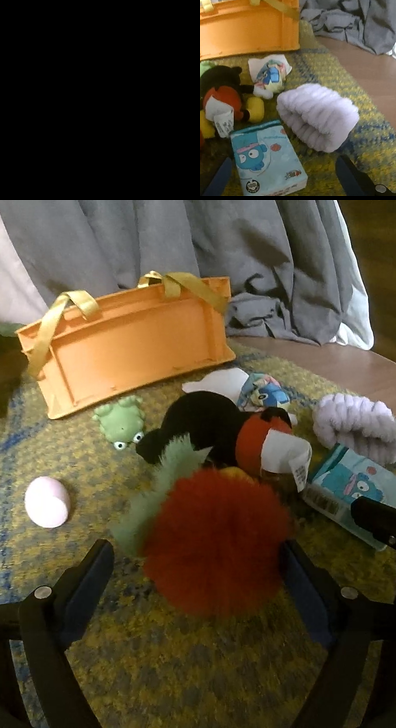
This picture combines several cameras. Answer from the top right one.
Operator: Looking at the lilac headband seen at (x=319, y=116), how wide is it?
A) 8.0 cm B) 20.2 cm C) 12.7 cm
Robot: A)
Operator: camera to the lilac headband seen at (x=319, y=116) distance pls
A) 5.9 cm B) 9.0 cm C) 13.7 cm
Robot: C)
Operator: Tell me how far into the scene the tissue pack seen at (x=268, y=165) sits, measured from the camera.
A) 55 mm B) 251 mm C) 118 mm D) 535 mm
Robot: C)
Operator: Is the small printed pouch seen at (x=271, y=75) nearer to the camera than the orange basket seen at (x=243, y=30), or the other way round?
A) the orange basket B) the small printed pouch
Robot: B)
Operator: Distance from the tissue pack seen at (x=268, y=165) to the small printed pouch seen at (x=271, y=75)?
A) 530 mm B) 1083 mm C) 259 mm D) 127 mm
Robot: D)
